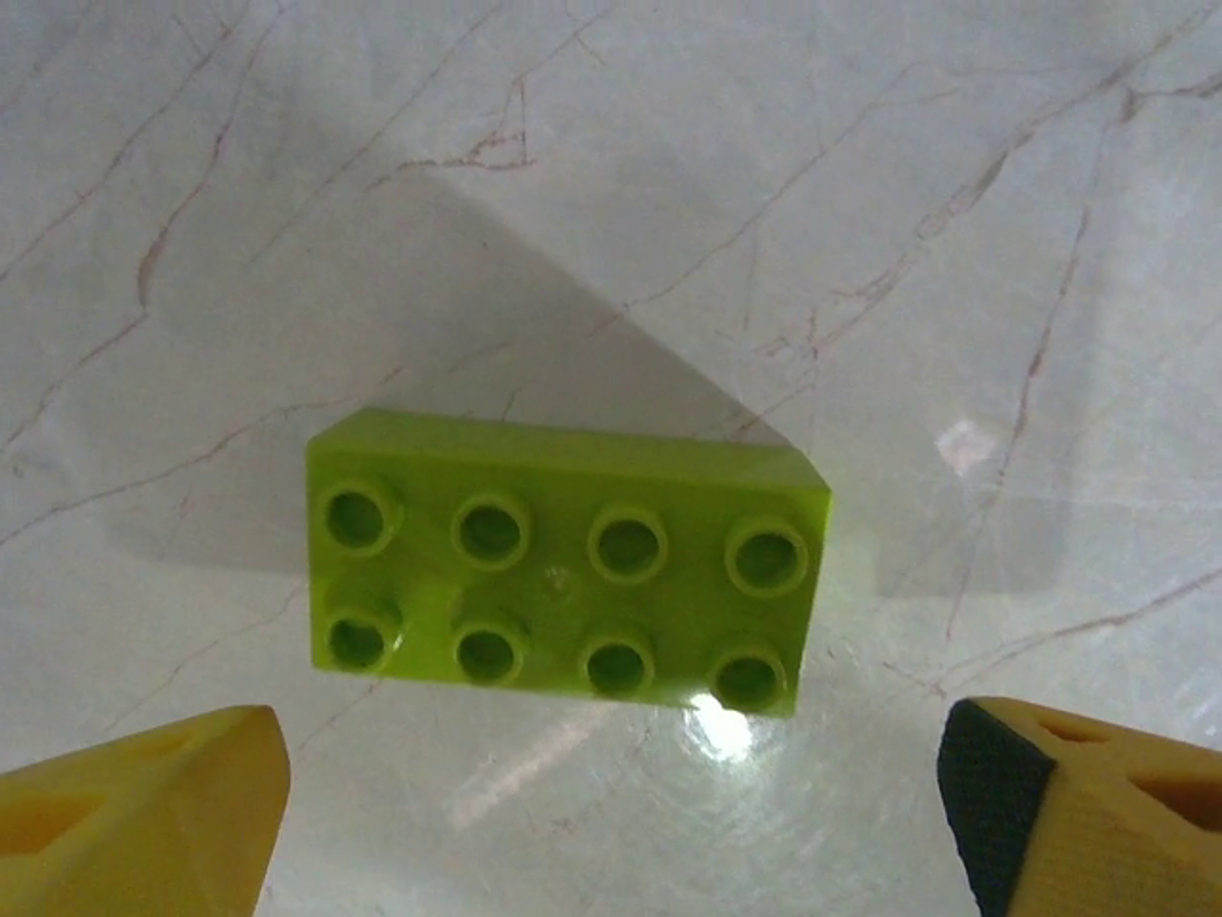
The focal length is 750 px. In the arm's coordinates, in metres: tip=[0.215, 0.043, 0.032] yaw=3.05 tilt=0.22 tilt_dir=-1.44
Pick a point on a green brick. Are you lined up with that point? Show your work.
Green brick: pixel (562, 562)
Spot straight below the gripper: (614, 732)
Offset right in the image ~ -0.006 m
Offset up in the image ~ 0.023 m
Image right, in the arm's axes = (cos(yaw), sin(yaw)) = (cos(3.05), sin(3.05)) = (-0.996, 0.091)
Image up, in the arm's axes = (-sin(yaw), cos(yaw)) = (-0.091, -0.996)
Move = offset right * image right + offset up * image up = -0.006 * (-0.996, 0.091) + 0.023 * (-0.091, -0.996) = (0.004, -0.023) m
Goal = tip + move = (0.215, 0.043) + (0.004, -0.023) = (0.219, 0.020) m
Distance to move = sqrt(0.004**2 + (-0.023)**2) = 0.023 m
Lined up (within 0.02 m)? 0.023 >= 0.02, so no
